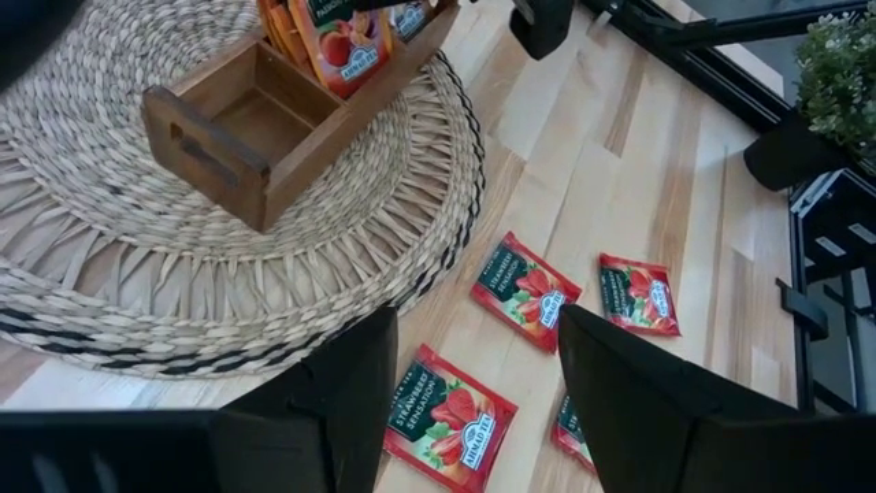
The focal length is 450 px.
Q1. Lateral offset direction of the red sachet @ (522,289) relative to the TCP: left or right?
A1. right

Q2. Q: lateral offset of the wooden tray @ (251,128) from the end effector's fingertips. (in centimetres)
A2. left 13.1 cm

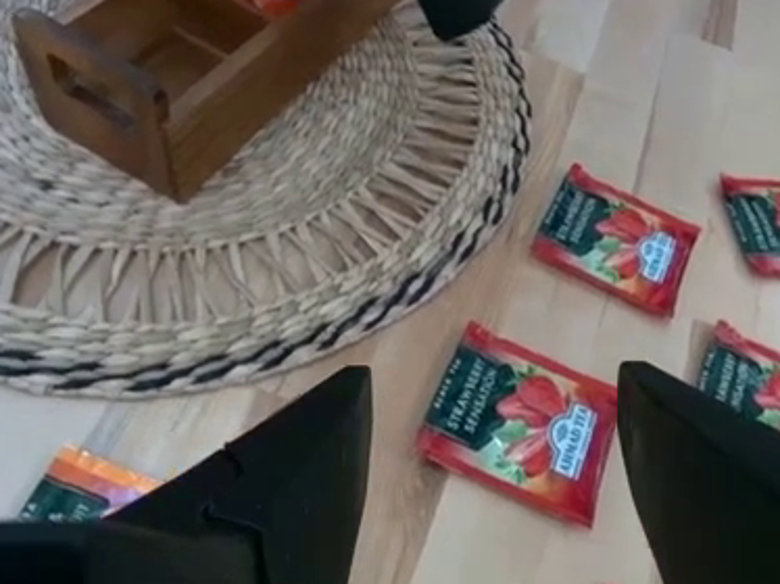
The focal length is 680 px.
Q3. Lateral offset direction of the orange-red tea sachet @ (520,420) relative to the TCP: left or right?
A3. right

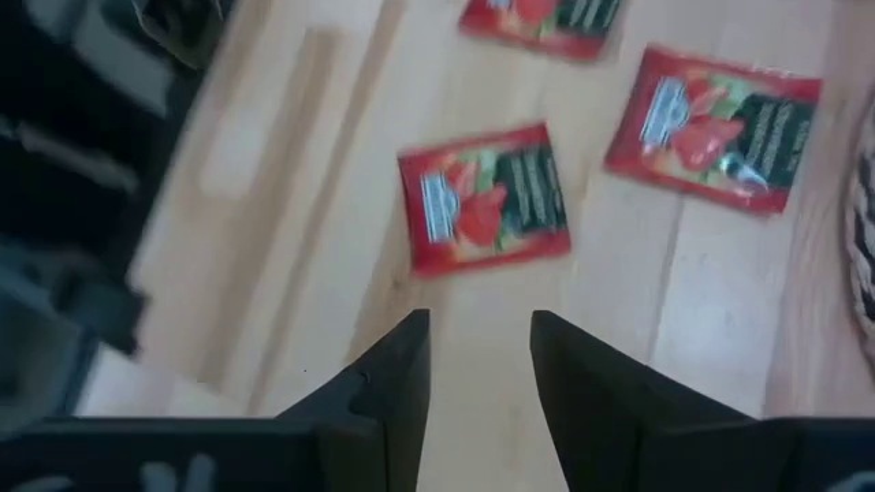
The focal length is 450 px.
Q4. Lateral offset direction of the red tea sachet @ (561,28) relative to the TCP: left or right?
A4. right

